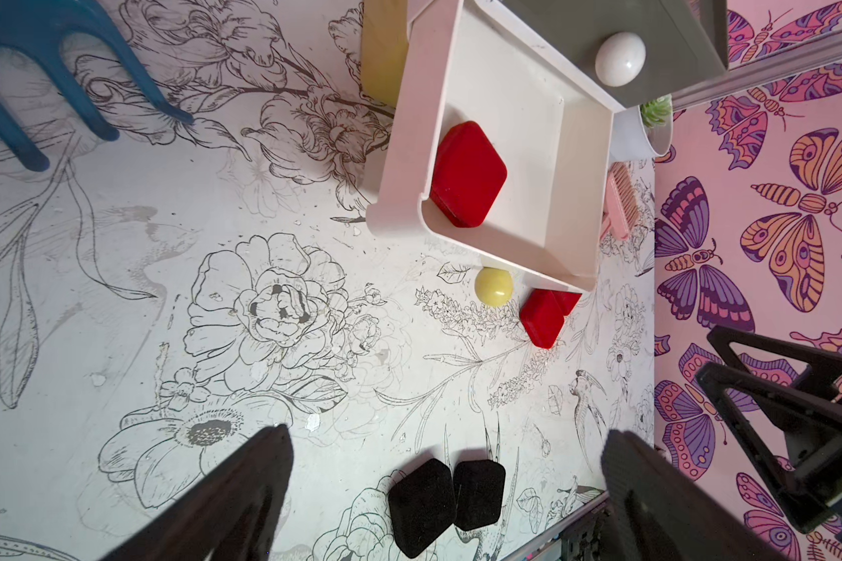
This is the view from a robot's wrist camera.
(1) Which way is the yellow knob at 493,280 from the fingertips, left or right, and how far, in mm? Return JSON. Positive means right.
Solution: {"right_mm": 32}
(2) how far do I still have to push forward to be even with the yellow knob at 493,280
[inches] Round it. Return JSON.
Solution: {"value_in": 6}
